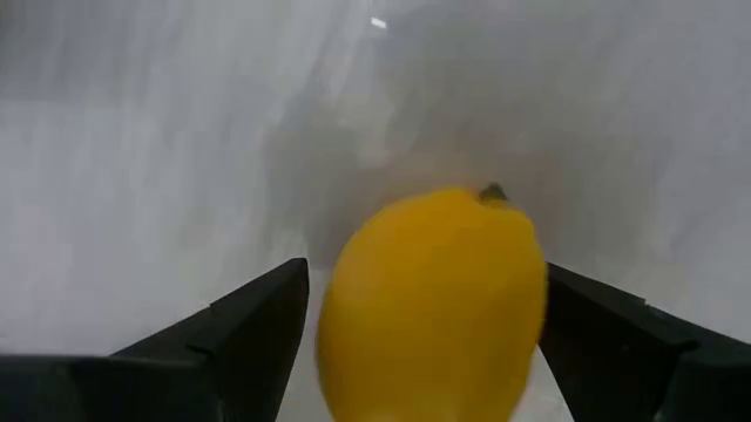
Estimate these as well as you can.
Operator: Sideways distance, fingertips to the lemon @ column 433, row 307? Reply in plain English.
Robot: 1 mm right, approximately.
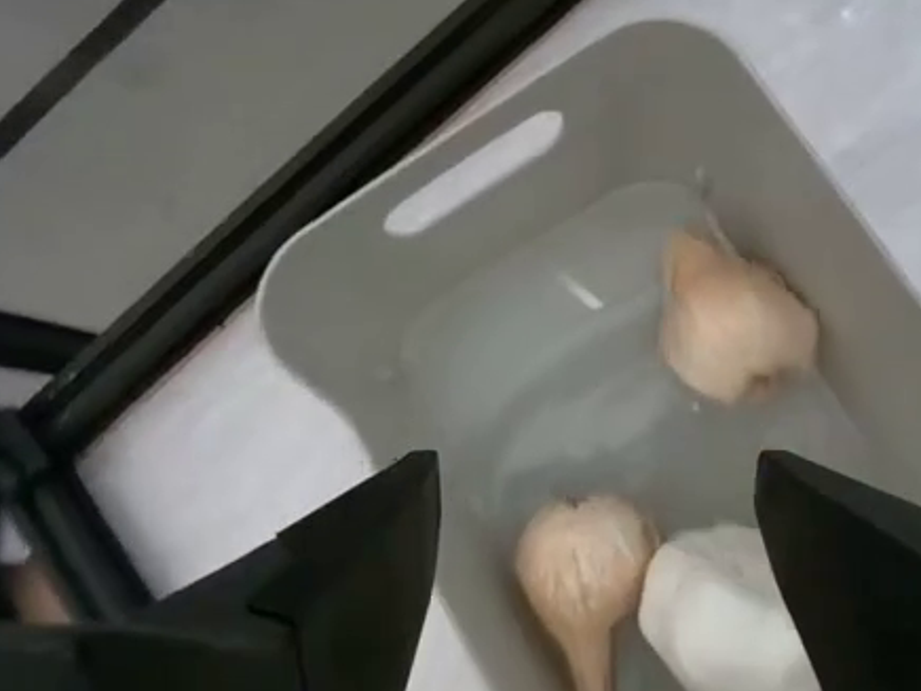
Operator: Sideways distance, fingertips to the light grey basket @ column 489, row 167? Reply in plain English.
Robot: 26 mm left, approximately.
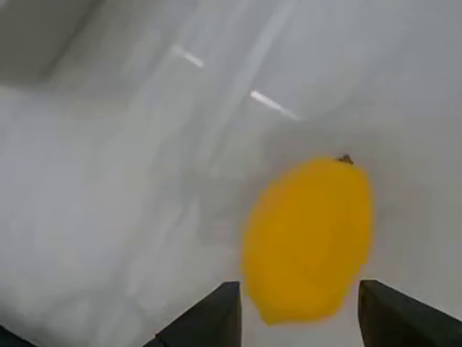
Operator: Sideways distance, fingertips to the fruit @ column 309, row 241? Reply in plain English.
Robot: 9 mm right, approximately.
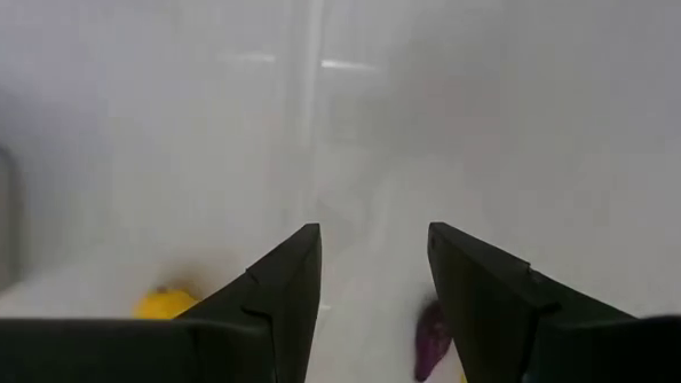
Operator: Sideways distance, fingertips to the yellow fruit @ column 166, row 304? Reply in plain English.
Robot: 120 mm left, approximately.
